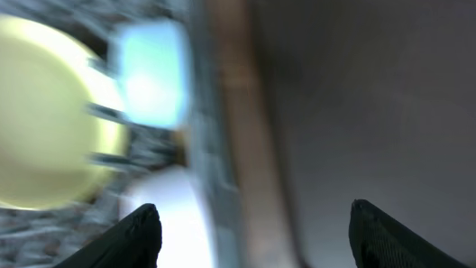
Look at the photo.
fingertips to the yellow plate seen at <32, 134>: 30.0 cm.
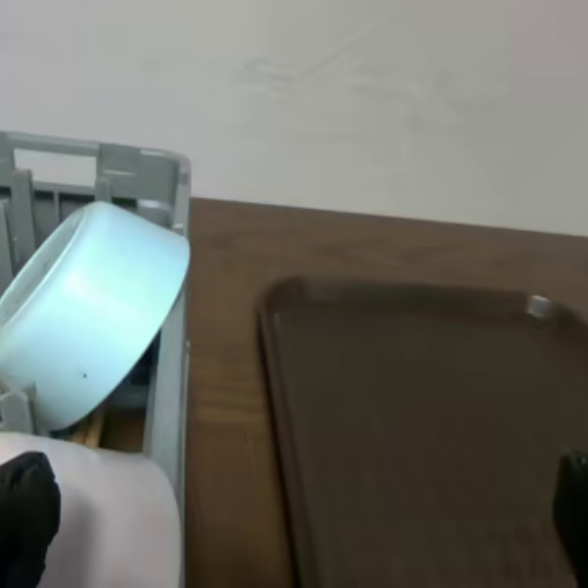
fingertips to the white bowl seen at <80, 311>: 15.9 cm.
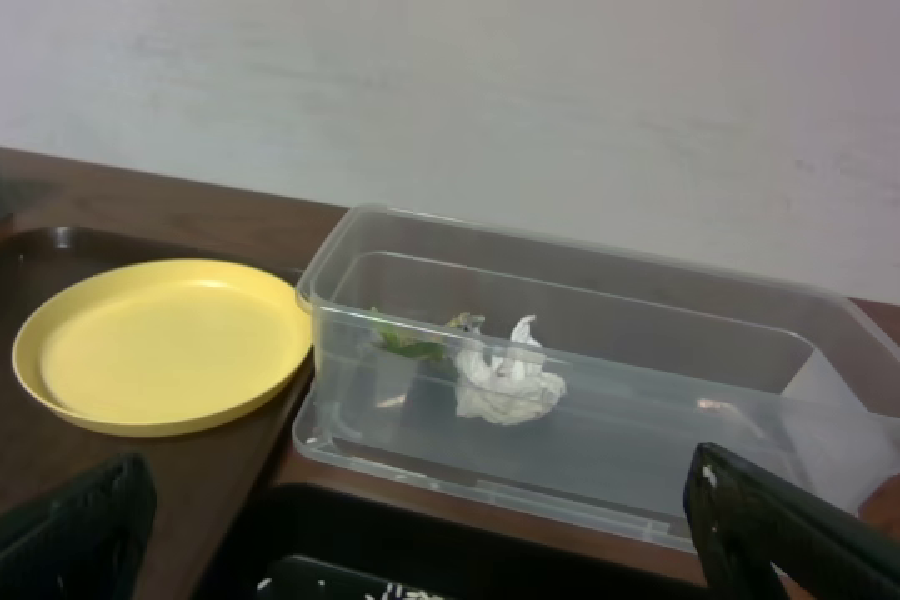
fingertips to the yellow plate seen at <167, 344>: 32.4 cm.
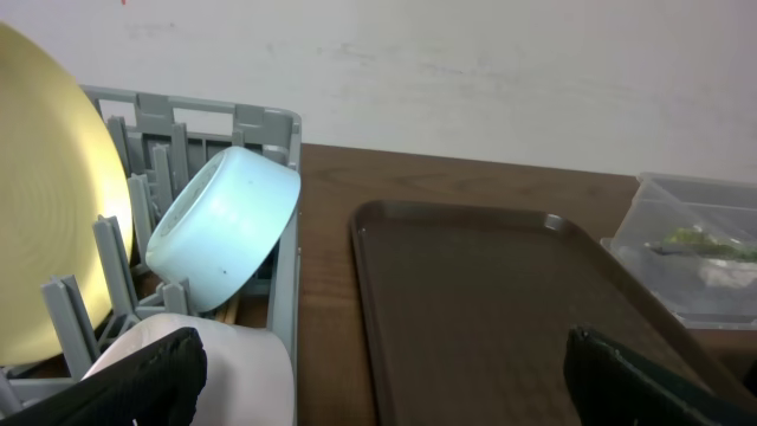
fingertips to the white bowl seen at <219, 230>: 15.9 cm.
